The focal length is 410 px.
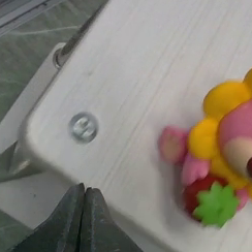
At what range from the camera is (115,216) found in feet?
0.54

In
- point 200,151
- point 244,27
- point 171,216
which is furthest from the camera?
point 244,27

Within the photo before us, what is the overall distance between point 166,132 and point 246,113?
4.1cm

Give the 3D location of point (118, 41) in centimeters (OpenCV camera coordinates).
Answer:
(-0.4, -3.6, 17.4)

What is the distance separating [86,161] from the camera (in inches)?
6.23

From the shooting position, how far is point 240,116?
5.53 inches

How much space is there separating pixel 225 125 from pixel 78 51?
6.5 cm

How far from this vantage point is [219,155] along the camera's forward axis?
0.14 metres

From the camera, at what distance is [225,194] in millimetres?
147

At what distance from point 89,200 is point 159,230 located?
54mm

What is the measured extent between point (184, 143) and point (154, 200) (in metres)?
0.03

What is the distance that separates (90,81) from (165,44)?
42mm

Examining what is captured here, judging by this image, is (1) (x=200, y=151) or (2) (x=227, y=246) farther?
(2) (x=227, y=246)

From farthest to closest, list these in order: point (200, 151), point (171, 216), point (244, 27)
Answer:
point (244, 27) → point (171, 216) → point (200, 151)

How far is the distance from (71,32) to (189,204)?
1.451ft

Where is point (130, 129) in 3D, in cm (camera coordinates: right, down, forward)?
(0.2, 0.2, 17.0)

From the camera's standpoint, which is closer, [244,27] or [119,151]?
[119,151]

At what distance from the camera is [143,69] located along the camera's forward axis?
17.8cm

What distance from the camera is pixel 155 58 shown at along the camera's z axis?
0.596 ft

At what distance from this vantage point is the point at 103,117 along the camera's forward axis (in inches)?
6.50

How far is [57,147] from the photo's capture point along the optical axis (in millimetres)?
154

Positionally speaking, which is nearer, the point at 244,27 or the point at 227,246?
the point at 227,246

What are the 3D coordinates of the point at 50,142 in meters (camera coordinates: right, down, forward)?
(-0.029, 0.006, 0.153)
